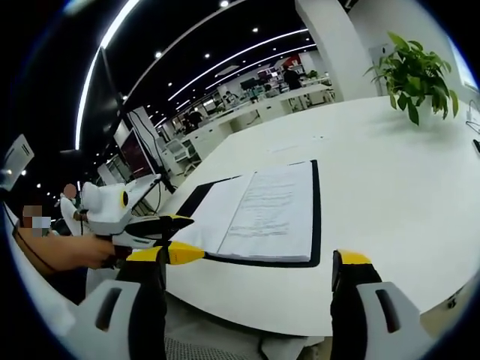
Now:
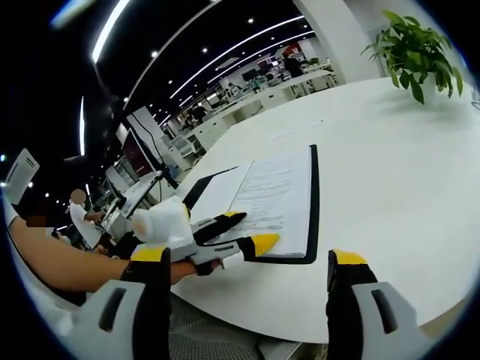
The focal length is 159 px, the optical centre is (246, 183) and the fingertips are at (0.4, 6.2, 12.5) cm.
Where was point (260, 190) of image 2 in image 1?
[264, 199]
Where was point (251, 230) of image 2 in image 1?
[257, 237]
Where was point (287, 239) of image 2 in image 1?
[292, 244]
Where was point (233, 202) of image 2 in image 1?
[238, 209]
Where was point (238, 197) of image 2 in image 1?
[242, 205]
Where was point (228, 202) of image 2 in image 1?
[232, 210]
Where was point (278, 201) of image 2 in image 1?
[282, 211]
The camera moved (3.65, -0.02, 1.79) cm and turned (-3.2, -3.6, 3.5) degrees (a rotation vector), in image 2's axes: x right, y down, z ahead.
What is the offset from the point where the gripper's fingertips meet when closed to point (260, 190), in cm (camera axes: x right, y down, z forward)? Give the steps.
In image 1: (264, 199)
Lens distortion: small
With the camera's turn undone = (264, 199) rotated by (3.2, 3.6, -3.5) degrees = (275, 189)
Shift in x = 275 - 260 = 15 px
Pixels from centre = 275 - 246 = 29 px
Depth = (focal length * move right - pixels from centre * move ahead) / shift = (159 * 3.65 - 29 * 1.79) / 15 = (580.35 - 51.91) / 15 = 528.44 / 15 = 35.2 cm
Right of the camera: about 3.2 cm
Down from the camera: about 1.4 cm
From the fingertips = (right, down, depth) - fingertips = (3.2, 1.4, 35.2) - (0.4, 6.2, 12.5) = (2.8, -4.8, 22.7) cm
Would the fingertips close on that exact spot? no
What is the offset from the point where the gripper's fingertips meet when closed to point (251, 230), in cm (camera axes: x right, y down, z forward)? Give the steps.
In image 1: (257, 237)
Lens distortion: small
With the camera's turn undone = (257, 237) rotated by (3.2, 3.6, -3.5) degrees = (270, 227)
Shift in x = 270 - 251 = 19 px
Pixels from centre = 270 - 246 = 24 px
Depth = (focal length * move right - pixels from centre * move ahead) / shift = (159 * 3.65 - 24 * 1.79) / 19 = (580.35 - 42.96) / 19 = 537.39 / 19 = 28.3 cm
Right of the camera: about 1.0 cm
Down from the camera: about 8.6 cm
From the fingertips = (right, down, depth) - fingertips = (1.0, 8.6, 28.3) - (0.4, 6.2, 12.5) = (0.6, 2.4, 15.8) cm
Would the fingertips close on that exact spot? no
